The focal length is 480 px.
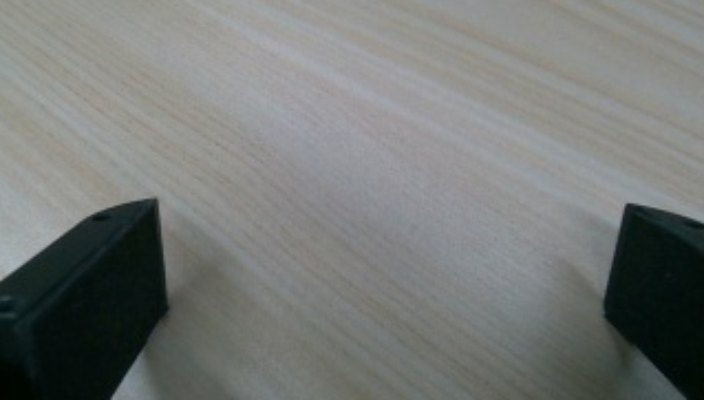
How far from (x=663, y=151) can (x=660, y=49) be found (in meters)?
0.034

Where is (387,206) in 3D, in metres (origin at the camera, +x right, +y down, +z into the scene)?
(0.008, 0.001, 0.107)

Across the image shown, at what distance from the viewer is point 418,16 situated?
13.5 centimetres

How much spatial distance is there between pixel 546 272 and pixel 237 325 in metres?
0.064

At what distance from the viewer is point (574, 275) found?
10.2 cm

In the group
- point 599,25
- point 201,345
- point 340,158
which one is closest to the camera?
point 201,345

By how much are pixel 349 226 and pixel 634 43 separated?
9.7cm

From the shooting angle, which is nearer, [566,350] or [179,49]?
[566,350]

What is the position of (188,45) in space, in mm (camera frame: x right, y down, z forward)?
(-44, -42, 127)

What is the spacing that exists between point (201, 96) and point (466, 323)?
0.082 m

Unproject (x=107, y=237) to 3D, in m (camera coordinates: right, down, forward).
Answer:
(-0.035, 0.005, 0.068)

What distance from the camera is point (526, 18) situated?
0.136m

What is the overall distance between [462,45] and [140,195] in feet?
0.300

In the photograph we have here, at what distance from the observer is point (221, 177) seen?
0.358 feet

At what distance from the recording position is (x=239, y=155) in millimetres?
112

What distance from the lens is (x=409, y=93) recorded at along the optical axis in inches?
4.79

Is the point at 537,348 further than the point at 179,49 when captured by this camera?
No

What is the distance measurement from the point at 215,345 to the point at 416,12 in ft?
0.336

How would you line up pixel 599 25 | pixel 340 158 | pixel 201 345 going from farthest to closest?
pixel 599 25 → pixel 340 158 → pixel 201 345

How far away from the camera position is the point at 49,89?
11.8cm

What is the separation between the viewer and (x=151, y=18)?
0.428 ft

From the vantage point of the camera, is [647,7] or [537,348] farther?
[647,7]

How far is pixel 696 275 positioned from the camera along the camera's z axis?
0.221 feet
